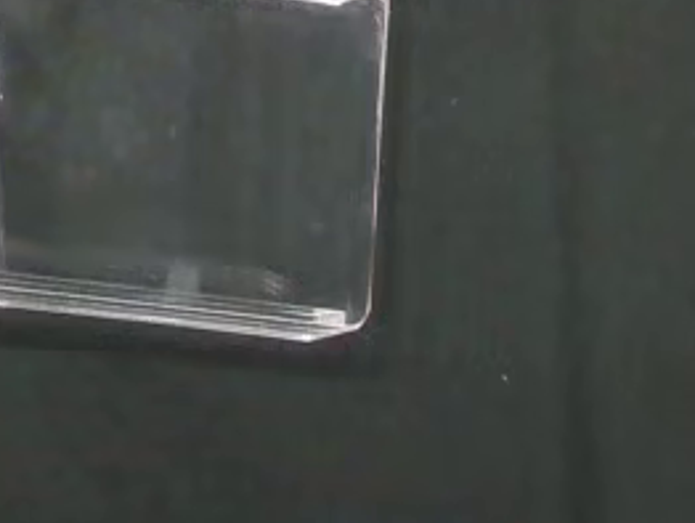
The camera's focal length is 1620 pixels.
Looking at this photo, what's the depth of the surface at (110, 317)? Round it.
Approximately 36 centimetres
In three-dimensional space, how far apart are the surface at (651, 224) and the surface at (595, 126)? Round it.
Approximately 3 centimetres
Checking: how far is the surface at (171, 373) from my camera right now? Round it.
Approximately 36 centimetres
